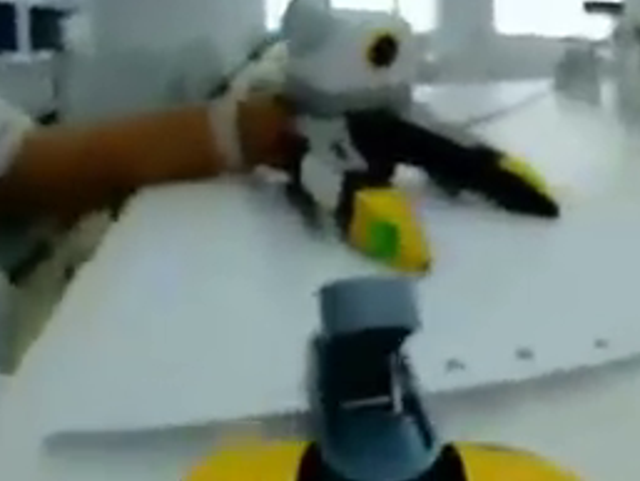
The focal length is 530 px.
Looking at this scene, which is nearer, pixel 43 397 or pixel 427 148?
pixel 43 397

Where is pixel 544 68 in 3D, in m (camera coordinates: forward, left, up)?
(4.246, -1.988, 1.528)

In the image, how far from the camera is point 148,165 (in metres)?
0.421

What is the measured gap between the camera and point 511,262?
24.2cm

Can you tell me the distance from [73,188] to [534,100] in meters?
0.728

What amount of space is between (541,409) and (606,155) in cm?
37.7

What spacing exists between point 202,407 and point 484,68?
181.28 inches

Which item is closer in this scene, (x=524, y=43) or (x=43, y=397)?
(x=43, y=397)

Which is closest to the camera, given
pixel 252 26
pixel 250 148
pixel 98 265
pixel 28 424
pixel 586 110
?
pixel 28 424

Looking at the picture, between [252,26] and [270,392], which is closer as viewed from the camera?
[270,392]

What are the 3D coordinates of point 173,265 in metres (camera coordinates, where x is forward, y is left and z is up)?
(0.270, 0.077, -0.014)

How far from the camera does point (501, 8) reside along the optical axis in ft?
13.636

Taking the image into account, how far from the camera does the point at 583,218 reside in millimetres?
288

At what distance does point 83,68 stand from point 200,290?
2829mm

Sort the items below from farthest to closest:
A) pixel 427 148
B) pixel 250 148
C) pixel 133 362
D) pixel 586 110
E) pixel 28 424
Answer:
1. pixel 586 110
2. pixel 250 148
3. pixel 427 148
4. pixel 133 362
5. pixel 28 424

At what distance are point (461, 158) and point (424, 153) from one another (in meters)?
0.025

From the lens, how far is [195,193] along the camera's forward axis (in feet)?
1.321

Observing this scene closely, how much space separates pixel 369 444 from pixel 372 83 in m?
0.249

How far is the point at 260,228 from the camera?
316 millimetres

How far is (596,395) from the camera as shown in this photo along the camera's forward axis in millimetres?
144

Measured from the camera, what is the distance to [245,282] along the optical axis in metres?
0.246

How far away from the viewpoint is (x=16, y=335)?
0.495 metres

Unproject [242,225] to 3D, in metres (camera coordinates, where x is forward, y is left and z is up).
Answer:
(0.322, 0.047, 0.009)
